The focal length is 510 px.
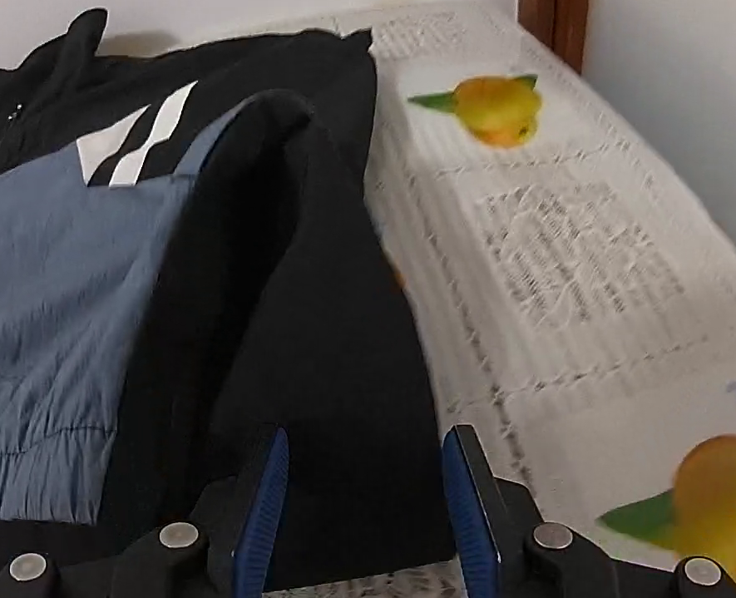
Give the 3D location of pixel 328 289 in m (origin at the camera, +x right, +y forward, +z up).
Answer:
(-0.012, 0.151, 0.003)

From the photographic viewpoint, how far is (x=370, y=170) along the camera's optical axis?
26.1cm

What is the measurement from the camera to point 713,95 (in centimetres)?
28.6

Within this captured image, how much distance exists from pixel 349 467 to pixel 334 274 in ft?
0.19

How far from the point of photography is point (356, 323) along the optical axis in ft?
0.48

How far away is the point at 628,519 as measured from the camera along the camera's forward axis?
14.1 centimetres

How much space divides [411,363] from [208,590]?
8.9 cm

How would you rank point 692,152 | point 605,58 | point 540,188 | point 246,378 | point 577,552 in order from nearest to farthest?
1. point 577,552
2. point 246,378
3. point 540,188
4. point 692,152
5. point 605,58

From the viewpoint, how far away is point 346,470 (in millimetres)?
131

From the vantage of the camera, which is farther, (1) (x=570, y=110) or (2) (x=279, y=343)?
(1) (x=570, y=110)

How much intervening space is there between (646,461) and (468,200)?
5.61 inches

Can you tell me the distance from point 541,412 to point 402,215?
0.11 meters

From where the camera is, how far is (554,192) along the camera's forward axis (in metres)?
0.24

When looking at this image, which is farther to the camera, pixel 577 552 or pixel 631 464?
pixel 631 464

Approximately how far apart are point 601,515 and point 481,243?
0.410 feet

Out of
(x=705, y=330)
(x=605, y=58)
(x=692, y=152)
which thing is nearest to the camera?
(x=705, y=330)

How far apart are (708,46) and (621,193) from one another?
171 millimetres

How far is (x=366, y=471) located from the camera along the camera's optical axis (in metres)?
0.13

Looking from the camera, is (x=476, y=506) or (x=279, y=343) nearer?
(x=476, y=506)

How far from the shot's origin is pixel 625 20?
354 millimetres

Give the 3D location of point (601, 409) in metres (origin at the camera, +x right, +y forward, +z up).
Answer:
(0.084, 0.168, -0.039)

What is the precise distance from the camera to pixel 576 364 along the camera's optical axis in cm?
18.0

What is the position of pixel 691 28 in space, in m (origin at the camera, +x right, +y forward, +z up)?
(0.236, 0.281, 0.198)
